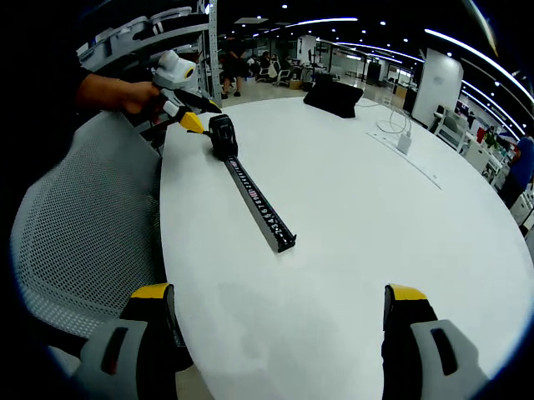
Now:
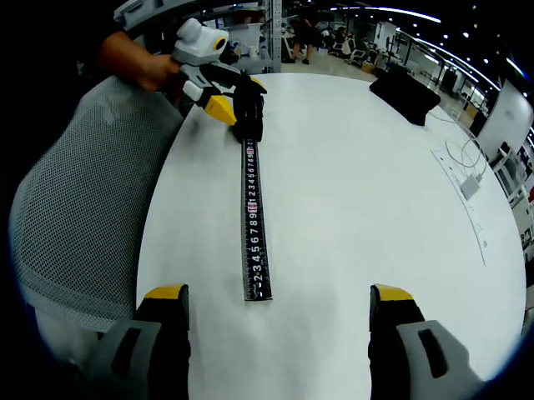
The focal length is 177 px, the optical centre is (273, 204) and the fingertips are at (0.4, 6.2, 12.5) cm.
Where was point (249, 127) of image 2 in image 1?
[224, 147]
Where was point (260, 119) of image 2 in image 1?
[231, 137]
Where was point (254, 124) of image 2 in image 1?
[227, 144]
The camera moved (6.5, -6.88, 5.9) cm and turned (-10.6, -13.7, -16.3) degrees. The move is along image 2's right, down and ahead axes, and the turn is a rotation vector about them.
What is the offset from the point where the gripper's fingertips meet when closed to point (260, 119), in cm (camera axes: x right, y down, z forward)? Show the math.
Match in image 1: (231, 137)
Lens distortion: small
With the camera's turn undone = (231, 137) rotated by (10.6, 13.7, 16.3) degrees = (299, 94)
Parallax in x = 299 − 260 = 39 px
Pixels from centre = 299 − 273 = 26 px
Depth = (focal length × move right − pixels from centre × move ahead) ÷ parallax = (177 × 6.5 − 26 × 5.9) ÷ 39 = (1150.5 − 153.4) ÷ 39 = 997.1 ÷ 39 = 25.6 cm
Right of the camera ≈ -2.0 cm
Down from the camera ≈ -13.4 cm
From the fingertips = (right, down, depth) − fingertips = (-2.0, -13.4, 25.6) − (0.4, 6.2, 12.5) = (-2.4, -19.6, 13.1) cm
Between the fingers? no
